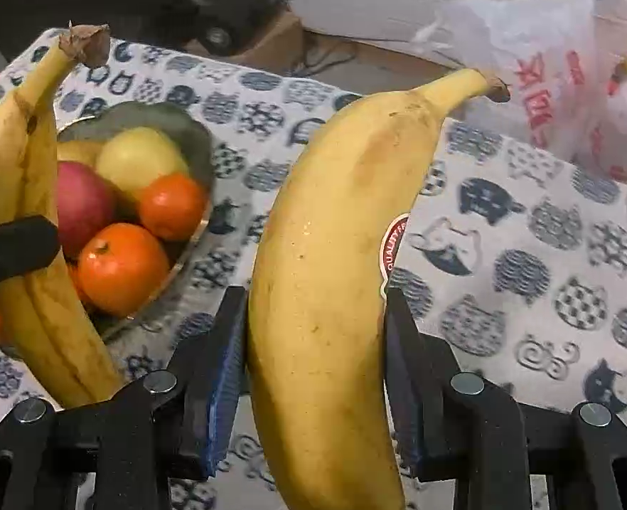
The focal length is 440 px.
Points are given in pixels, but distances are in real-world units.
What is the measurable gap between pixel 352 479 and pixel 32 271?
0.121 m

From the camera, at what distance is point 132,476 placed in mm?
58

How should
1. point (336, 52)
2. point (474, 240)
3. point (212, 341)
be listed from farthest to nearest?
point (336, 52) > point (474, 240) > point (212, 341)

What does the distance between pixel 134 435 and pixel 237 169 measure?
0.305 m

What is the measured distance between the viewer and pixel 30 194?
0.127 metres

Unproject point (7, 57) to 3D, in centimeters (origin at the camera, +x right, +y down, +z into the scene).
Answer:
(-96.0, -57.2, 101.5)

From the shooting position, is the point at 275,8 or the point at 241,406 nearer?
the point at 241,406

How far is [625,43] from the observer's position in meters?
0.560

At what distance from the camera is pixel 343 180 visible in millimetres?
105

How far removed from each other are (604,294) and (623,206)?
67mm

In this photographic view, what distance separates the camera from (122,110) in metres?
0.357

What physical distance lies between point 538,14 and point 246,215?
58.3cm

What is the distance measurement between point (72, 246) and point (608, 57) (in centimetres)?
82.6

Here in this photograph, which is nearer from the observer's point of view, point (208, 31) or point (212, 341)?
point (212, 341)

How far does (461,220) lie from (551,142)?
50.6cm

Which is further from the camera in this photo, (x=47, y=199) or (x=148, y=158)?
(x=148, y=158)

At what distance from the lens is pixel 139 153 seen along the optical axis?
1.011 ft

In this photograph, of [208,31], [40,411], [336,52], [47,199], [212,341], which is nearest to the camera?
[40,411]

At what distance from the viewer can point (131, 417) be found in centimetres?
7.1

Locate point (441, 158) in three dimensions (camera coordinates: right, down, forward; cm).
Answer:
(9.5, -7.0, 30.8)

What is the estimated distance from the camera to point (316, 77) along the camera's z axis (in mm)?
937

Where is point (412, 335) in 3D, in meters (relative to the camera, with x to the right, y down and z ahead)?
(0.023, 0.019, 0.098)

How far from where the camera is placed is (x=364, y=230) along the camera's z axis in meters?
0.104
